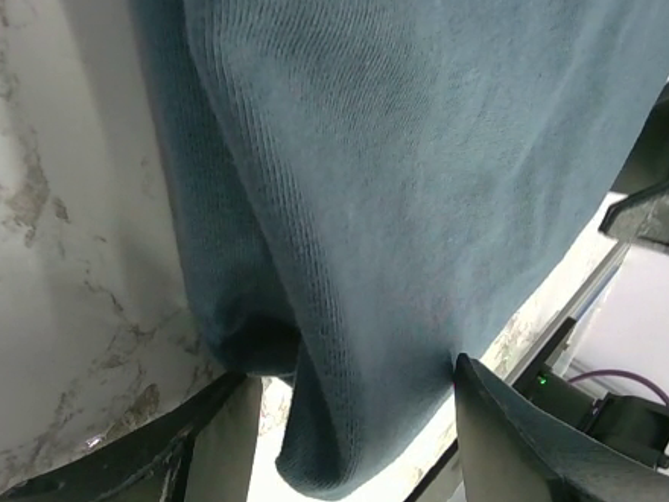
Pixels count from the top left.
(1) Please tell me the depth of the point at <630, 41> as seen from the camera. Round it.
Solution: 15 centimeters
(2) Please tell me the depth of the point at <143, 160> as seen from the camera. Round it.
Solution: 9 centimeters
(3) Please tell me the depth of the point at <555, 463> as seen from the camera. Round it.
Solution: 8 centimeters
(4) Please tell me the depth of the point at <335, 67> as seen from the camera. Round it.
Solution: 8 centimeters
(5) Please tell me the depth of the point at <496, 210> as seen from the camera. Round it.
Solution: 13 centimeters
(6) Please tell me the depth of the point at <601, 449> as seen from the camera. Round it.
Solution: 8 centimeters
